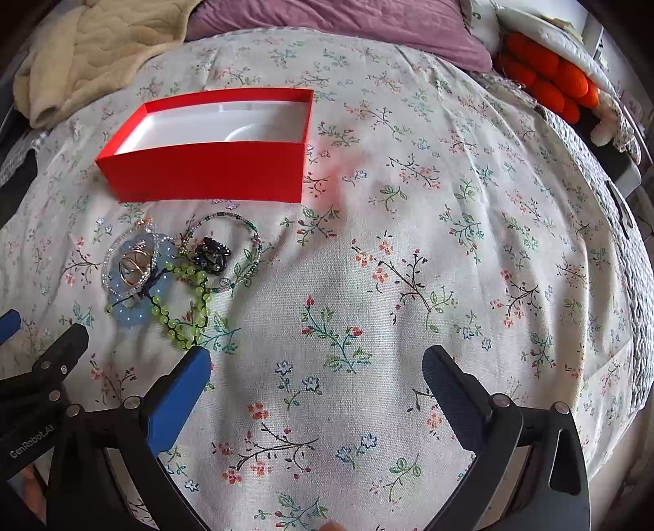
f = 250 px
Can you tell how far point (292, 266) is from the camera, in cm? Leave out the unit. 16.3
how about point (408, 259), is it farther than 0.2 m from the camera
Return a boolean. False
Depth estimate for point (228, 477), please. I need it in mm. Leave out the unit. 101
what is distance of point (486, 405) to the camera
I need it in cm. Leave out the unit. 5.9
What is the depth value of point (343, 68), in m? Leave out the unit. 0.277
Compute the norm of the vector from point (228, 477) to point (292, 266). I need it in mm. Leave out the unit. 139
